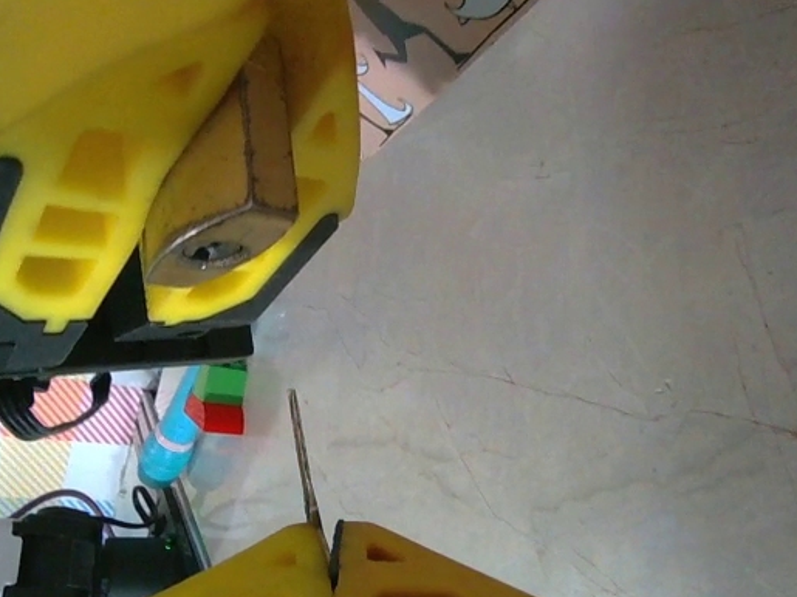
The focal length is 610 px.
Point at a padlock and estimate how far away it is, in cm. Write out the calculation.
Pixel: (208, 237)
Endpoints: (189, 144), (296, 217)
Size in the image = sqrt((296 - 189)^2 + (217 - 144)^2) = 130 px
Actual size ≈ 1.7 cm
Distance = focal length * actual size / size in the image = 610 * 1.7 / 130 = 8.0 cm
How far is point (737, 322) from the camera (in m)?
0.163
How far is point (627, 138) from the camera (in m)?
0.203
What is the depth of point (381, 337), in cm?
31.9
